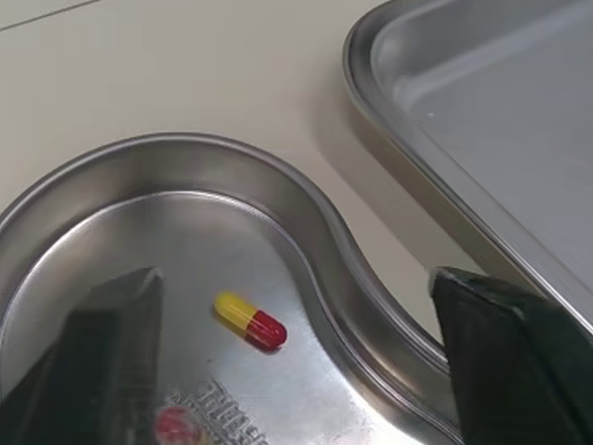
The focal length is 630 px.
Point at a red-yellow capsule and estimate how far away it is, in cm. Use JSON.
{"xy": [252, 322], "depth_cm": 17.9}
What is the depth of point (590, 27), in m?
0.282
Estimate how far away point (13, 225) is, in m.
0.186
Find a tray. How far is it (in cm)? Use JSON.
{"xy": [565, 85], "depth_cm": 25.6}
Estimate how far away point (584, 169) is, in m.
0.229
